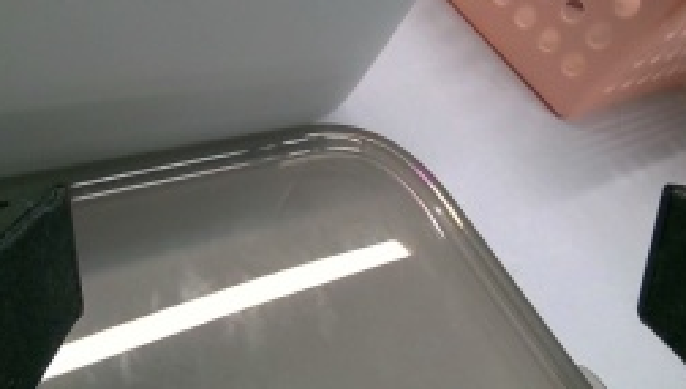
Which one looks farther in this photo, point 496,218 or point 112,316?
point 496,218

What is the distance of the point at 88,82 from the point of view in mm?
120

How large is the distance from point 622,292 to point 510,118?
0.267ft

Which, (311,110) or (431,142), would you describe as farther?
(431,142)

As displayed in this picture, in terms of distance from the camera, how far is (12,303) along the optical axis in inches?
2.70

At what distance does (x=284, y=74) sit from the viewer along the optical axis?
0.514 ft

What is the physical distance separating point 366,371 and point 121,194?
0.076 m

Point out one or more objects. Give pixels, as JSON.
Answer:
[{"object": "clear lid", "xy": [295, 387]}]

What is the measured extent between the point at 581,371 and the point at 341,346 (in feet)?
0.245

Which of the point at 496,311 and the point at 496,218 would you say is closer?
the point at 496,311

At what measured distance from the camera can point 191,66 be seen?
134 millimetres

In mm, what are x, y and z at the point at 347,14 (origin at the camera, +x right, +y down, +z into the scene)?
(1, -45, 148)

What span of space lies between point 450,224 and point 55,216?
0.442ft

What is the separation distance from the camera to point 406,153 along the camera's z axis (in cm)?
20.3

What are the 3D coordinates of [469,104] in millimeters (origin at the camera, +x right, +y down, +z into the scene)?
(51, -37, 245)

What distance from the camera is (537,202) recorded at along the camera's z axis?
0.225 metres

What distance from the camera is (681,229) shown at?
8.6 cm

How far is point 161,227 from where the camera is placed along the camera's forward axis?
0.481 ft
